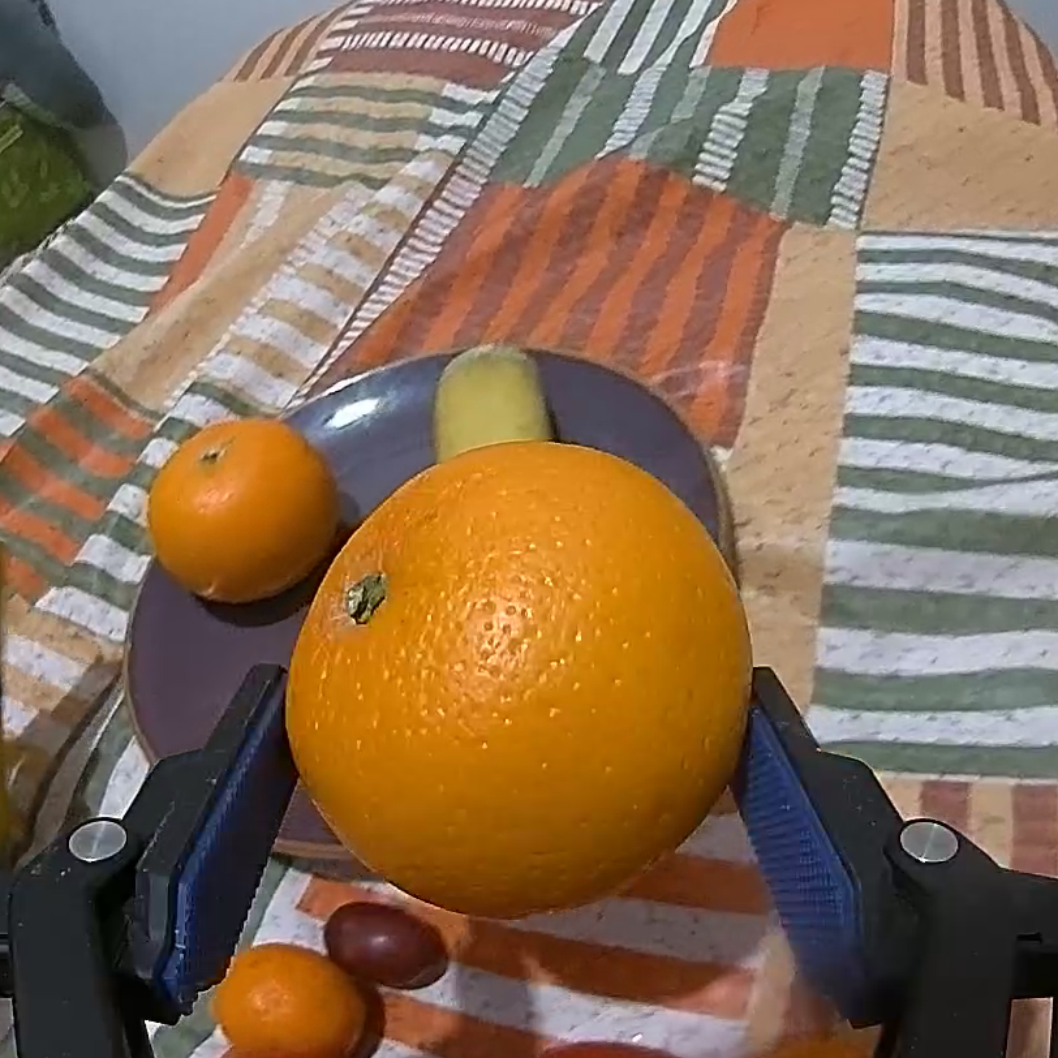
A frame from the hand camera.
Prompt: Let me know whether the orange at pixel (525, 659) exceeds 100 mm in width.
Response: No.

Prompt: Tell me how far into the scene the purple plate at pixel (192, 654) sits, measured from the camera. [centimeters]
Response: 24.4 cm.

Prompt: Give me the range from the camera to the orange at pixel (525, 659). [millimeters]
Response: 85 mm.

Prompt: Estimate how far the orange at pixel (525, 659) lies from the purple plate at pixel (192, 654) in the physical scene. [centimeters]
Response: 19.3 cm.

